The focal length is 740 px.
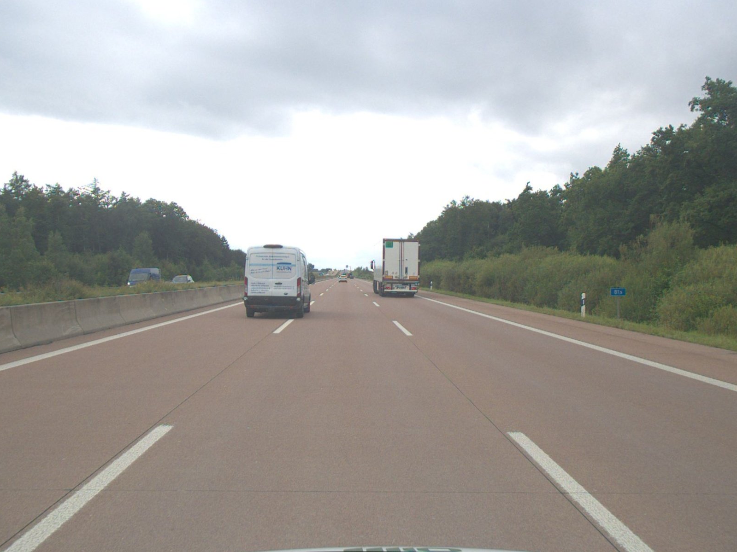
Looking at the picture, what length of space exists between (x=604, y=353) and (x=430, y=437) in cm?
872

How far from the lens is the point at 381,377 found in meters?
11.1

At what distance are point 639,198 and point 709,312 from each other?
49562 mm

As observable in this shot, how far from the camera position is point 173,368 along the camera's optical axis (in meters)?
11.8

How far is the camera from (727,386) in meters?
10.6

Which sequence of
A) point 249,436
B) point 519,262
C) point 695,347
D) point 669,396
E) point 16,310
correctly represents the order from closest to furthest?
point 249,436
point 669,396
point 16,310
point 695,347
point 519,262

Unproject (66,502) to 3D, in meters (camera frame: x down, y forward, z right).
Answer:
(1.45, 4.99, -2.03)

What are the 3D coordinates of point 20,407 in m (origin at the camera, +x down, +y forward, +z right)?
(1.42, 8.36, -3.92)

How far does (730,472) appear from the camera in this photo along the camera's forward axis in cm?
596

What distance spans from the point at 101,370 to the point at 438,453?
7.04 metres

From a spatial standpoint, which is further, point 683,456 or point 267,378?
point 267,378

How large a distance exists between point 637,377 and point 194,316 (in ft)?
58.1

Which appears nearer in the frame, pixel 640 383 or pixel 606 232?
pixel 640 383

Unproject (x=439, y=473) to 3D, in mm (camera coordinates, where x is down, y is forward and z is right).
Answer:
(1462, 5775, 550)

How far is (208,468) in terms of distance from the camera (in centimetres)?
586

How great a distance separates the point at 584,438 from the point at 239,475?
336 cm

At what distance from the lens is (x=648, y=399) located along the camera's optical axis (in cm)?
940

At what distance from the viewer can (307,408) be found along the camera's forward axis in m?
8.47

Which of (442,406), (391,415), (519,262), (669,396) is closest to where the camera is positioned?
(391,415)

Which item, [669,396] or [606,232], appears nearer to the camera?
[669,396]

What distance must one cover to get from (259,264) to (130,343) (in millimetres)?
7755

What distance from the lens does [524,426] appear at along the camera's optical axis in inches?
301

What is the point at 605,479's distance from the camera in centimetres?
569
